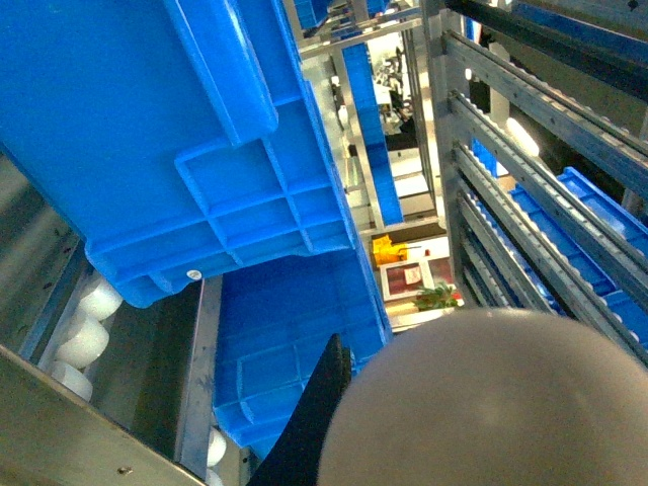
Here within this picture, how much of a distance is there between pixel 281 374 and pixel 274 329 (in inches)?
2.09

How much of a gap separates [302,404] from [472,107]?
3.201 ft

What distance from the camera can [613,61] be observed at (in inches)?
17.51

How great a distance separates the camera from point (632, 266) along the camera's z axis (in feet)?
1.74

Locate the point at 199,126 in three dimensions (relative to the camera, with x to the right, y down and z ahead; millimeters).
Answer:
(-67, -65, 204)

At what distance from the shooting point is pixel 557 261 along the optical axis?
761 mm

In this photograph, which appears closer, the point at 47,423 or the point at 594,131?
the point at 47,423

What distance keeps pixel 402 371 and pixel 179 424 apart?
0.24 meters

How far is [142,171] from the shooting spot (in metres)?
0.22

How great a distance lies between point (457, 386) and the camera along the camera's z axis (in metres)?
0.07

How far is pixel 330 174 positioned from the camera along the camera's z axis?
0.23m

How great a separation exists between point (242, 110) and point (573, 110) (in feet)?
1.80

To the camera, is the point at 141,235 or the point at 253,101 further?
the point at 141,235

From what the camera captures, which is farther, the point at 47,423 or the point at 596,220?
the point at 596,220

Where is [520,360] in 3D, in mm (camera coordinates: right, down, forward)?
(31, 18, 69)

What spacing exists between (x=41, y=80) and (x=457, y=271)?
133.9cm

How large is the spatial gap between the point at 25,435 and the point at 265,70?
0.21 meters

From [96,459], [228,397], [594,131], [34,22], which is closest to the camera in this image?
[34,22]

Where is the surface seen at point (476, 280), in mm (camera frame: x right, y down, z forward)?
(462, 85, 1331)

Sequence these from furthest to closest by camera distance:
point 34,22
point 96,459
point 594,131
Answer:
point 594,131
point 96,459
point 34,22

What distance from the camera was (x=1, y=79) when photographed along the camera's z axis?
0.608 ft

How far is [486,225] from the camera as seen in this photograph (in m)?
1.08

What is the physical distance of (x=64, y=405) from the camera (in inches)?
7.38
